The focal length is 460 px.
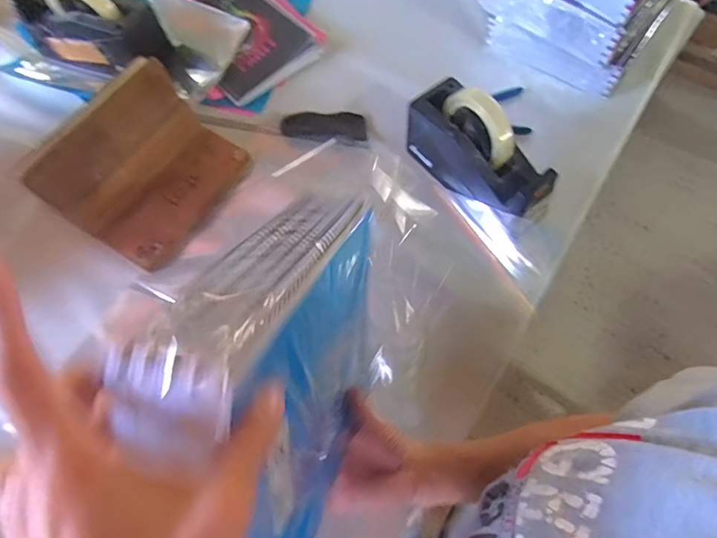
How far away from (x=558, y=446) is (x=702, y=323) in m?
1.360

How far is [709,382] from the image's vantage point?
33.5cm

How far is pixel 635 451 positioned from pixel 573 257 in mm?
1276

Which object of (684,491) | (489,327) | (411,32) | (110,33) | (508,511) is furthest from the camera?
(411,32)

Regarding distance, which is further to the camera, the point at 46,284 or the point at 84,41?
the point at 84,41

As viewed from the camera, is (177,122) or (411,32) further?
(411,32)

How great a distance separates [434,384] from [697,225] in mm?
1362

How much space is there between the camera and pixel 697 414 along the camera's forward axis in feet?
0.774

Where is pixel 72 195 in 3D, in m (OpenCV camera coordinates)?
(-0.334, -0.085, 0.559)

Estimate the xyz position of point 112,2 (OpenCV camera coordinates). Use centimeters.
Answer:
(-33.2, -36.1, 65.3)

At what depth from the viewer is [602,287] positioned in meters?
1.368

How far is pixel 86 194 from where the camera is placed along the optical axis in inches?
22.43

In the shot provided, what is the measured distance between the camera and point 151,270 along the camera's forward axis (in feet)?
1.942

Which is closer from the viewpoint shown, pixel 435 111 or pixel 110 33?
pixel 435 111

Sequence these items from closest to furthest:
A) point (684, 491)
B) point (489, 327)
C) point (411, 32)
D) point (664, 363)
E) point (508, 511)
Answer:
point (684, 491) → point (508, 511) → point (489, 327) → point (411, 32) → point (664, 363)

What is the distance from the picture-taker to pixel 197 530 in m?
0.167

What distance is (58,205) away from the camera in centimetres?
55.5

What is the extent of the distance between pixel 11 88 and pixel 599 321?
143.9 cm

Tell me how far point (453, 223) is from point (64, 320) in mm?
481

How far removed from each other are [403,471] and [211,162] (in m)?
0.461

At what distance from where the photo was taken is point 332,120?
0.657 metres

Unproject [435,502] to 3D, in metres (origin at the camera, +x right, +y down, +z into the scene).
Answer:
(0.070, 0.209, 0.401)

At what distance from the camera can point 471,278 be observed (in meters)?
0.561
